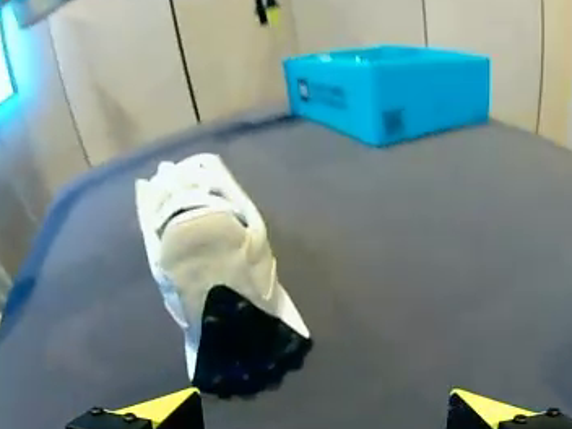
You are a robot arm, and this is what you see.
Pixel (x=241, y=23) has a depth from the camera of 1.62 m.
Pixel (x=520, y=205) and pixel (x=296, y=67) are 0.55 m apart.
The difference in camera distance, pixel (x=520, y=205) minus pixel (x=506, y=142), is -0.17 m.
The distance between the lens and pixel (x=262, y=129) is 0.76 m.
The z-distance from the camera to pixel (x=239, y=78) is 1.75 m.
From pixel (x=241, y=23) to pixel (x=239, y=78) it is 0.31 m.
